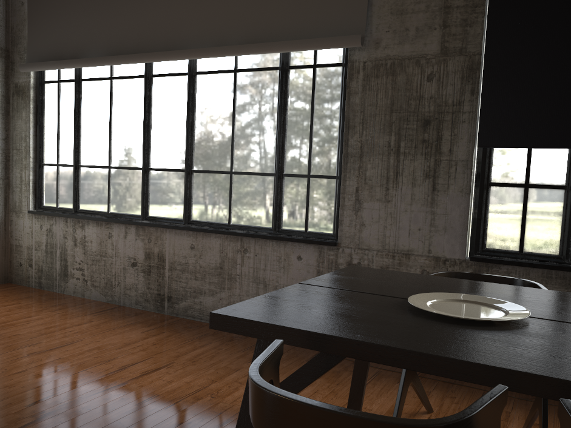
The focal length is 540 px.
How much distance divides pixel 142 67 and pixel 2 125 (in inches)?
89.0

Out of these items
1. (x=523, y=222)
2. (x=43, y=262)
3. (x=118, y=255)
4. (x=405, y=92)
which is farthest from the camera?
(x=43, y=262)

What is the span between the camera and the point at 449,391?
4069 millimetres

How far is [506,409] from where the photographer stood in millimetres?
3793

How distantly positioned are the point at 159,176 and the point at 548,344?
190 inches

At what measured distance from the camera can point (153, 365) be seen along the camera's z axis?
4324 millimetres

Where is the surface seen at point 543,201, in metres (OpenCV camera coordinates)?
(2.04, -0.10, 4.23)

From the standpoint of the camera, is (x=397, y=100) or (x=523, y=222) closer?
(x=523, y=222)

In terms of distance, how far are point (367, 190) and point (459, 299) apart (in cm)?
229

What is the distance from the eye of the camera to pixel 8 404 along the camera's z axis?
3498 millimetres

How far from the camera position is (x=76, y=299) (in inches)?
253

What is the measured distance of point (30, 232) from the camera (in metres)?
6.94

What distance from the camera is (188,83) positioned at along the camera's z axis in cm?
576

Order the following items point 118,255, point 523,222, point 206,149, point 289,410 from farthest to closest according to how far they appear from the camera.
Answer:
point 118,255, point 206,149, point 523,222, point 289,410

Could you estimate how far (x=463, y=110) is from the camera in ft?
14.4

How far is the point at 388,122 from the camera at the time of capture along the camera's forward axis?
15.4ft

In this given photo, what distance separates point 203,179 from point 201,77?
1082 mm

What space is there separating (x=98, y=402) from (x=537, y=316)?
278cm

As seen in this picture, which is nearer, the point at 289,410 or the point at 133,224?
the point at 289,410

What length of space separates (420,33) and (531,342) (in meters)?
3.27

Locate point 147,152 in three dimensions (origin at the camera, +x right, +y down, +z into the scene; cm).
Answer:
(-155, -69, 609)

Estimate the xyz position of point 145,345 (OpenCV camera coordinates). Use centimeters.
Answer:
(-126, 119, 482)

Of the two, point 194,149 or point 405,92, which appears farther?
point 194,149
